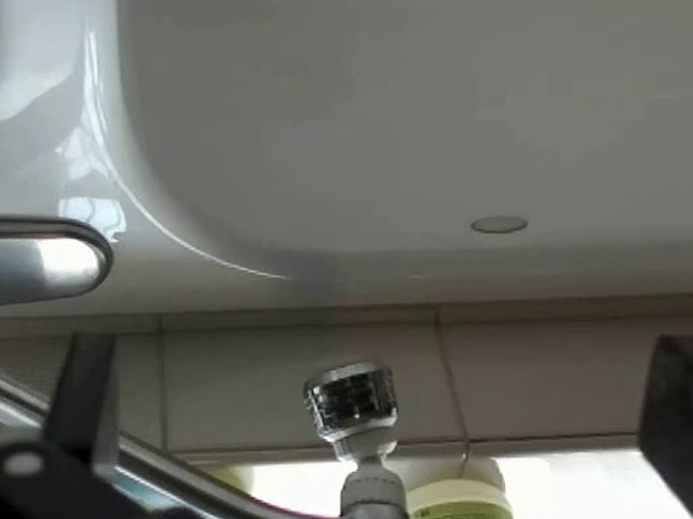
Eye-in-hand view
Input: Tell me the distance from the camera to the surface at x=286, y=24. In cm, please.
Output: 63.6 centimeters
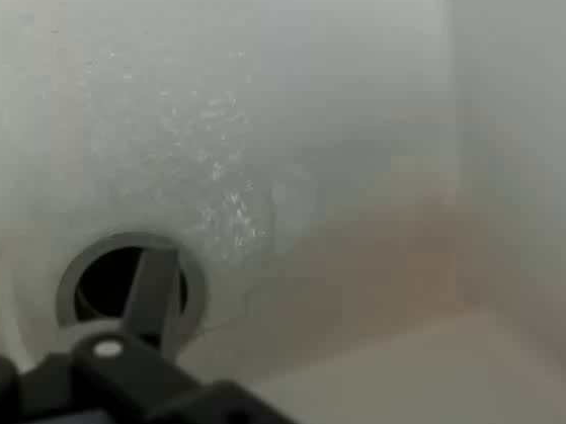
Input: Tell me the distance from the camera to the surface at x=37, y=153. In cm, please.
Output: 51.1 centimeters
